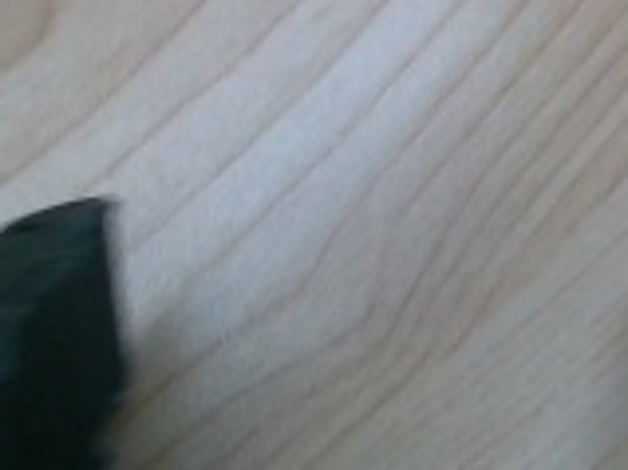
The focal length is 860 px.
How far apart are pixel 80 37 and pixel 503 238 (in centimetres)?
6.6

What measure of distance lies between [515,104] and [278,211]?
0.036 meters

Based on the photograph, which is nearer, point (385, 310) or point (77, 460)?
point (77, 460)

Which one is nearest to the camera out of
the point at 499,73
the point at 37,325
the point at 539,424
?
the point at 37,325

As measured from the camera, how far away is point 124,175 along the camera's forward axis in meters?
0.115

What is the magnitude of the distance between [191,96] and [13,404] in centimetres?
6.2

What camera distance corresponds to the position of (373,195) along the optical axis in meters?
0.112

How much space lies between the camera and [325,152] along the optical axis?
0.116m

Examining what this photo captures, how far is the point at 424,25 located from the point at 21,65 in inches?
2.24

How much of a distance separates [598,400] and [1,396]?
0.218 ft

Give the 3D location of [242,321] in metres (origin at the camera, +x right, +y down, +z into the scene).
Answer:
(-0.008, 0.011, 0.105)

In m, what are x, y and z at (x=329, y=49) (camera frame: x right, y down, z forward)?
(0.003, -0.026, 0.123)

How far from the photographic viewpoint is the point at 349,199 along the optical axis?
4.42 inches

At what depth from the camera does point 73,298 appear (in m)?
0.079

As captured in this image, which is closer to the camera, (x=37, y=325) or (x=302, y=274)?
(x=37, y=325)

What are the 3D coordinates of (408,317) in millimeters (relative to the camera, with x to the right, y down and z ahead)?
(12, 10, 105)

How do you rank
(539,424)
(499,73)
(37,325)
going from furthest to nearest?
(499,73) → (539,424) → (37,325)

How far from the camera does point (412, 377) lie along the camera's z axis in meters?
0.101

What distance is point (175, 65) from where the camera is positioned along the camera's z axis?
123mm

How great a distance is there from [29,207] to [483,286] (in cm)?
5.9

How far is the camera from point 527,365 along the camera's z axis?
101mm

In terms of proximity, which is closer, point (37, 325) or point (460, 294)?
point (37, 325)

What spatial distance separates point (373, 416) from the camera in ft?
0.326
